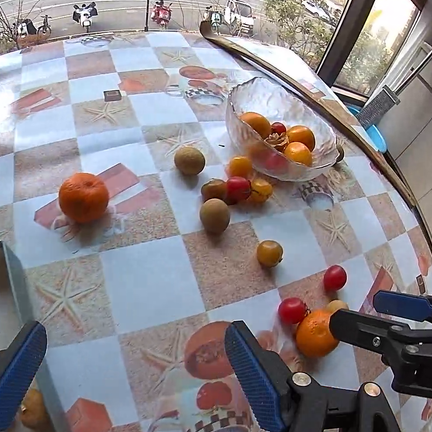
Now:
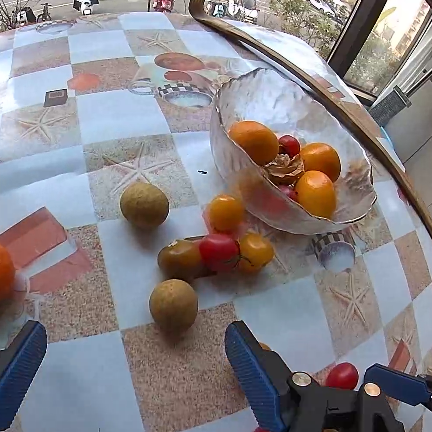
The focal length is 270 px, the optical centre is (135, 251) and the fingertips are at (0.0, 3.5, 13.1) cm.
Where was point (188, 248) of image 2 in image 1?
[220, 183]
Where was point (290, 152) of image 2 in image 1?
[279, 132]
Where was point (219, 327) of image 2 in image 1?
[244, 235]
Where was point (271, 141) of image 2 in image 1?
[266, 125]
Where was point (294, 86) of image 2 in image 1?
[280, 89]
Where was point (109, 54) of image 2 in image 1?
[145, 66]
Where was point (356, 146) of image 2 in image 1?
[326, 127]
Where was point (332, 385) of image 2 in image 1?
[327, 278]
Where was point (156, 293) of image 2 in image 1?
[204, 207]
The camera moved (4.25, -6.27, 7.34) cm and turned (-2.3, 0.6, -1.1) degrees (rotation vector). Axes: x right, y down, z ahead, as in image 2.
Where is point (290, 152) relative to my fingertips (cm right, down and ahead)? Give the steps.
Same point in image 1: (279, 132)
Lens distortion: too large to triangulate
Depth by eye ~ 16.5 cm
Right of the camera ~ 11.3 cm
Down from the camera ~ -7.2 cm
Offset = (right, down, depth) - fingertips = (11.3, -7.2, 16.5) - (0.0, 3.5, 13.1) = (11.3, -10.7, 3.4) cm
Between the fingers? no
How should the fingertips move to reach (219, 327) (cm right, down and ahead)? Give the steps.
Same point in image 1: (244, 235)
Lens distortion: small
With the camera's turn undone = (244, 235) rotated by (2.3, -0.6, 1.1) degrees = (241, 226)
Parallax in y = 226 - 327 = -101 px
Pixels from centre = 226 - 251 = -25 px
Depth = (focal length * move down - pixels from centre * move ahead) / parallax = (270 * (-6.27) - (-25) * 7.34) / (-101) = (-1692.9 - (-183.5)) / (-101) = -1509.4 / (-101) = 14.9 cm
Right of the camera ~ 5.0 cm
Down from the camera ~ 4.5 cm
Offset = (right, down, depth) - fingertips = (5.0, 4.5, 14.9) - (0.0, 3.5, 13.1) = (5.0, 1.0, 1.8) cm
Between the fingers? no
